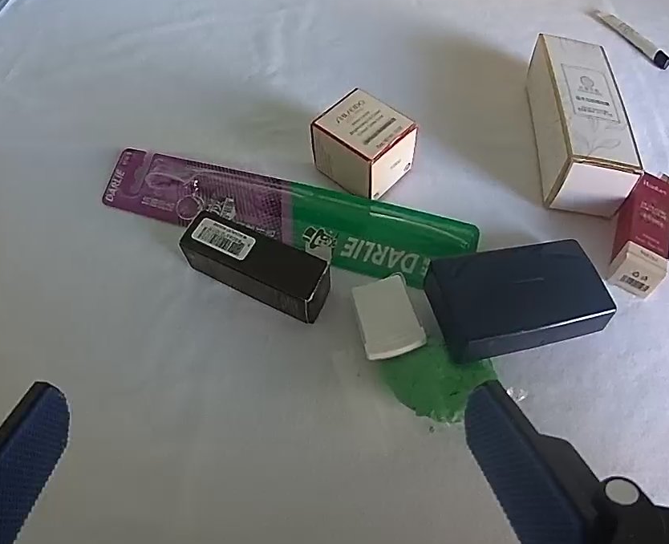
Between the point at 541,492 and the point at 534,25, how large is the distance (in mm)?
395

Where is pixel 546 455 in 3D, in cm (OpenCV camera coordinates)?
(4.0, 3.4, 8.3)

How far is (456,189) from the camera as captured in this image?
28.7 cm

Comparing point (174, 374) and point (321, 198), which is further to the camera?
point (321, 198)

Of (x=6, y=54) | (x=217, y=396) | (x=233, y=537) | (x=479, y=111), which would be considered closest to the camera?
(x=233, y=537)

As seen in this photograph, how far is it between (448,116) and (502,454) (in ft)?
0.853

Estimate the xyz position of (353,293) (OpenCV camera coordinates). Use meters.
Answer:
(0.010, 0.011, 0.256)

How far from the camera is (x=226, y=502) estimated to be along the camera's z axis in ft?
0.703

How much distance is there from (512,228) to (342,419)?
0.142m

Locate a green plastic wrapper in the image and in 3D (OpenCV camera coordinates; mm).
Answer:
(435,387), at (47, 53, 225)

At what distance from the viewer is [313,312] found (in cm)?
25.1

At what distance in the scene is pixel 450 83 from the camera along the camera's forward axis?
328mm

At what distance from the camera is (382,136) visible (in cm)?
26.1

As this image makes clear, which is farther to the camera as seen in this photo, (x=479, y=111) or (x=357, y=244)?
(x=479, y=111)

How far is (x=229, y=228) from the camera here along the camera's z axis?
0.260 m

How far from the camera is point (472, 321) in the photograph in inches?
8.69

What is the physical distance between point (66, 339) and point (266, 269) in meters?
0.125

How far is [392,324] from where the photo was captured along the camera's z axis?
241 mm
